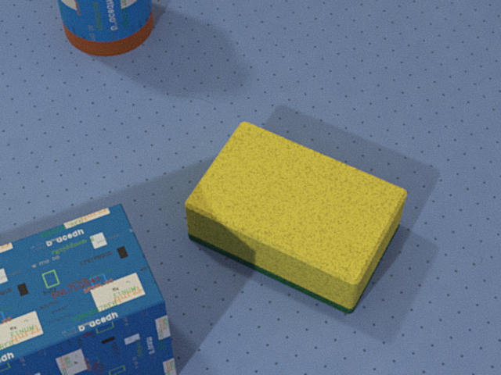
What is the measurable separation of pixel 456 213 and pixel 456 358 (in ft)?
0.32

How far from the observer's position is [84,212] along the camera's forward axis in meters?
0.59

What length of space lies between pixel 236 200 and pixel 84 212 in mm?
104

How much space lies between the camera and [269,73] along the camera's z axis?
656 millimetres

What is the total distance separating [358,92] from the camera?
646 mm

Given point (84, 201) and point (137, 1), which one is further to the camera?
point (137, 1)

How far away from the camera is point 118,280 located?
459mm

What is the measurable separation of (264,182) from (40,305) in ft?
0.53

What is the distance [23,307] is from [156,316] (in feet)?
0.21

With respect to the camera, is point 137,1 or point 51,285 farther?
point 137,1

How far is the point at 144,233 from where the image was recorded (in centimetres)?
58.2

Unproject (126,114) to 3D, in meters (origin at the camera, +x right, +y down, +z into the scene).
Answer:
(-0.083, -0.049, 0.635)

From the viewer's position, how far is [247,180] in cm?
55.7

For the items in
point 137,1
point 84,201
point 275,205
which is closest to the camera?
point 275,205

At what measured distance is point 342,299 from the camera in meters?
0.54

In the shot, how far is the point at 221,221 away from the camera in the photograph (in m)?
0.54

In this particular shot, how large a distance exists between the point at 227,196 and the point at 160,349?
0.341ft

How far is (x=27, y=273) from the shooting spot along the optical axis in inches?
18.15

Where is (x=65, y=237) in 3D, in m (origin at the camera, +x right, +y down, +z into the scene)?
(-0.092, 0.025, 0.472)

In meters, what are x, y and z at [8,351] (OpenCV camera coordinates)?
(-0.112, 0.076, 0.437)

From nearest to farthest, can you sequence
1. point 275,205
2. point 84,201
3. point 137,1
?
point 275,205 → point 84,201 → point 137,1

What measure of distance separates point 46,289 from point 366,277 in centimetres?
18.6
